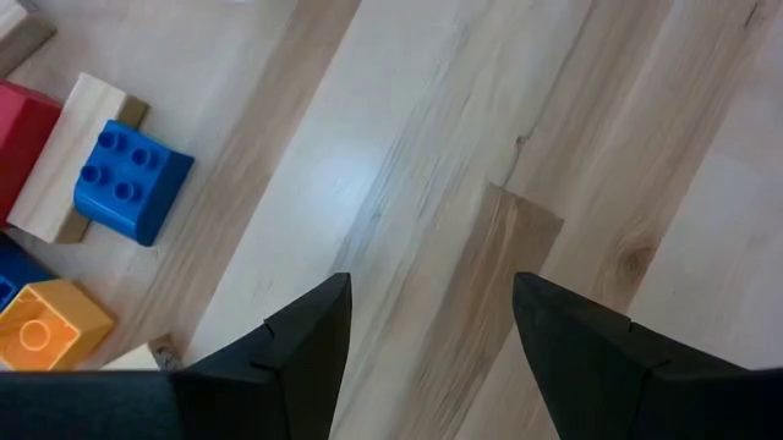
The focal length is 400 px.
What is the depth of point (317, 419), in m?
0.077
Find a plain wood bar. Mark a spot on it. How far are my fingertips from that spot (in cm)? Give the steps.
Where the fingertips would meet: pixel (431, 292), depth ≈ 11.0 cm
Plain wood bar: pixel (71, 153), depth ≈ 17.4 cm
Ahead = object depth − fingertip depth = 17.4 − 11.0 = 6.4 cm
Right of the fingertips ≈ -15.4 cm
Down from the fingertips ≈ -5.0 cm
Total distance = √(ahead² + right² + down²) = √(6.4² + (-15.4)² + (-5.0)²) = 17.4 cm
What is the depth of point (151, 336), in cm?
18.8
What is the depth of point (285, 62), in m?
0.188
